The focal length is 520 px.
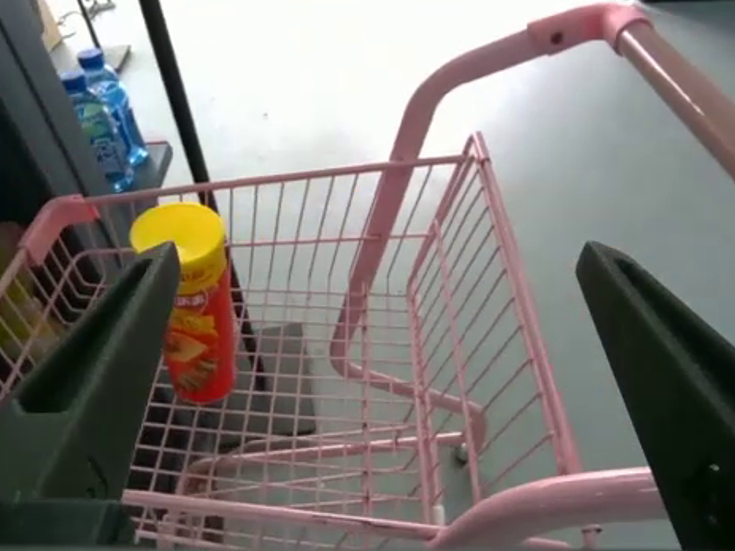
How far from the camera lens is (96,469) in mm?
78

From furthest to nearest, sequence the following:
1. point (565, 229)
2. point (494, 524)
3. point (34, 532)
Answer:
point (565, 229) → point (494, 524) → point (34, 532)

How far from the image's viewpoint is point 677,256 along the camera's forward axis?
149.7 centimetres

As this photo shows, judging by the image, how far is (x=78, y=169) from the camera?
1.987ft

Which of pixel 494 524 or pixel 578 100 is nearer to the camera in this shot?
pixel 494 524

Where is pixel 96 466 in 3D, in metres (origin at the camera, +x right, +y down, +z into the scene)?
(-0.043, 0.030, 0.078)

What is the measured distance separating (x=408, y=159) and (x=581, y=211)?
1.244 meters

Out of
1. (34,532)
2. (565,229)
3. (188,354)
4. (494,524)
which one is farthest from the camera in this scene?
(565,229)

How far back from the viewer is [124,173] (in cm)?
82.8

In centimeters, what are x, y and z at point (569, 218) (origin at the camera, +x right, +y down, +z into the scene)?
(60.7, -17.2, 160.4)

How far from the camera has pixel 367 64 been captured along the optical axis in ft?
7.549

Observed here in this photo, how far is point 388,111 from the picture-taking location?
2050mm

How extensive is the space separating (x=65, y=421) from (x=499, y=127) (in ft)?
6.554

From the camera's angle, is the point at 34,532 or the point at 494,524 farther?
the point at 494,524

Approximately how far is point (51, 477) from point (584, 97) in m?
2.266

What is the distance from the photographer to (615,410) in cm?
119.7

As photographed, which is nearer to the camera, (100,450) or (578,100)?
(100,450)

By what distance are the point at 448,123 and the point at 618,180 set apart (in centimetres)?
61.5

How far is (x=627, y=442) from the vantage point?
1151 millimetres

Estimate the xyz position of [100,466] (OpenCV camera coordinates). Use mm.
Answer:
(-42, 30, 79)

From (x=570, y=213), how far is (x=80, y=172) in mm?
1396

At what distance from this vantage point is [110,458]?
8.3 cm

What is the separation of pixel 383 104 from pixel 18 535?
2.161 m
